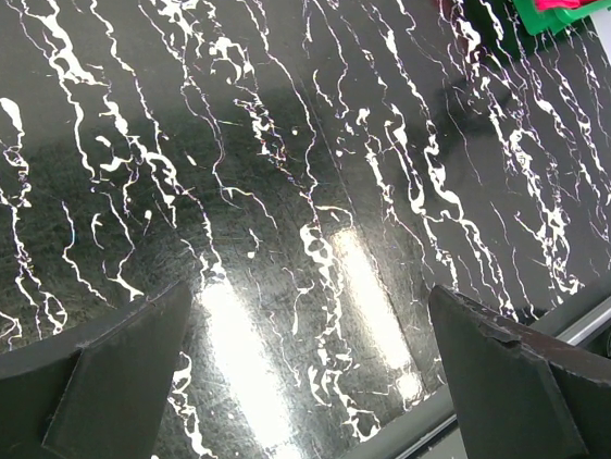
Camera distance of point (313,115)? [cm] Approx. 41.8 centimetres
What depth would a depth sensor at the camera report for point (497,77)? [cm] Approx. 52.7 centimetres
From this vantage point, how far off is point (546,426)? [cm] Approx. 7.5 centimetres
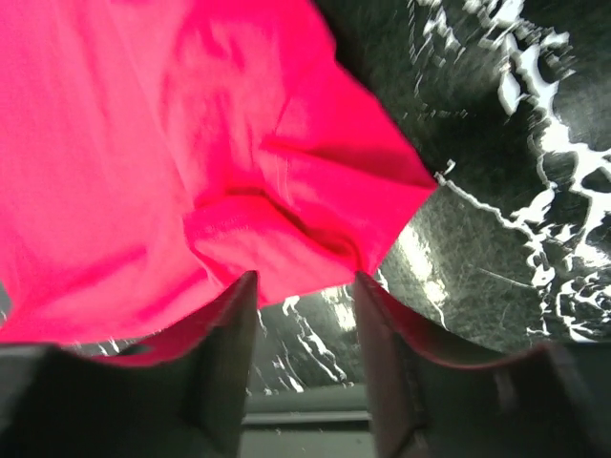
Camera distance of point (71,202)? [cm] Approx. 35.4 centimetres
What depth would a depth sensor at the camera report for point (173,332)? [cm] Approx. 8.8 centimetres
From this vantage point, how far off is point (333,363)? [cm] Approx. 27.4 centimetres
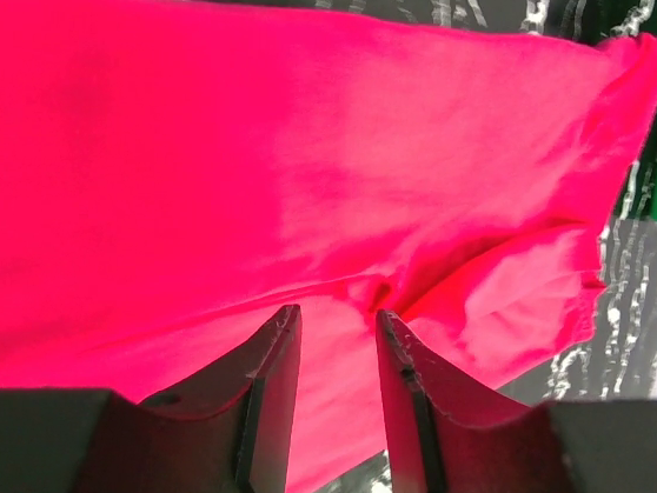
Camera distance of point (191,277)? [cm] Approx. 16.7 centimetres
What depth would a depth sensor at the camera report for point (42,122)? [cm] Approx. 13.2 centimetres
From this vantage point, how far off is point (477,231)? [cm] Approx. 24.0 centimetres
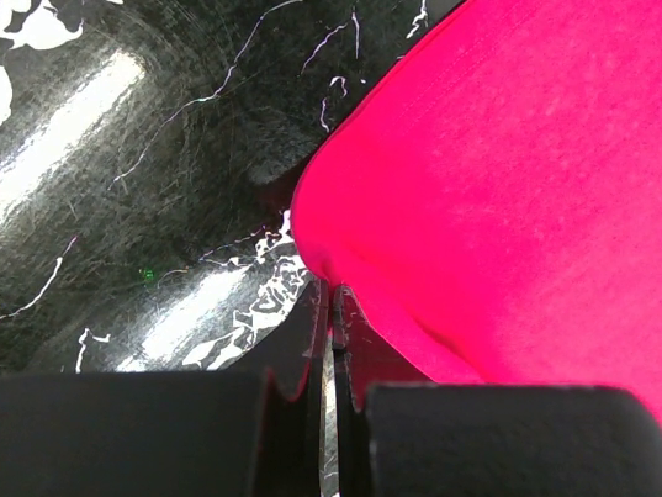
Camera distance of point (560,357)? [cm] Approx. 27.3 centimetres
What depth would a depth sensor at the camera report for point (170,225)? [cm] Approx. 19.5 centimetres
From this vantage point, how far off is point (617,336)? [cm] Approx. 28.1 centimetres
